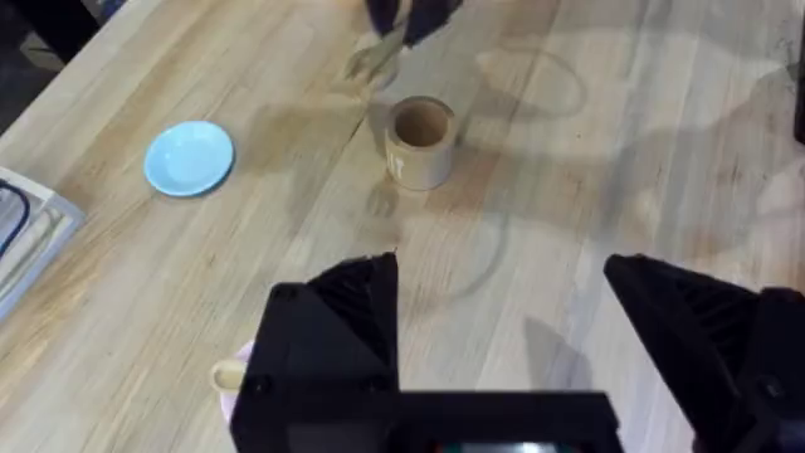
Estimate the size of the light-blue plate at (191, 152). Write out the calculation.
Physical size: about 8.0 cm
Opposite edges: (145, 158), (233, 158)
Size in pixels = 233 - 145 = 88 px
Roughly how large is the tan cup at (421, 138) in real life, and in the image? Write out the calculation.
Physical size: about 7.6 cm
Opposite edges: (421, 97), (421, 189)
Size in pixels = 189 - 97 = 92 px
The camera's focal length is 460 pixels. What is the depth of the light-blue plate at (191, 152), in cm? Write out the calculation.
Depth = focal length * physical size / size in pixels = 460 * 8.0 / 88 = 41.8 cm
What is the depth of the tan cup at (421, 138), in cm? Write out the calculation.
Depth = focal length * physical size / size in pixels = 460 * 7.6 / 92 = 38.0 cm
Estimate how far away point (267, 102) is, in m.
0.45
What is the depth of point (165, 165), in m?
0.42
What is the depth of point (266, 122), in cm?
44.2
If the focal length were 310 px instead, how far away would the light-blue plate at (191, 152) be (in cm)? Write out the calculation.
Depth = focal length * physical size / size in pixels = 310 * 8.0 / 88 = 28.2 cm
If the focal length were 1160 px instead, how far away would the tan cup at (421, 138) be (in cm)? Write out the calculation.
Depth = focal length * physical size / size in pixels = 1160 * 7.6 / 92 = 95.8 cm
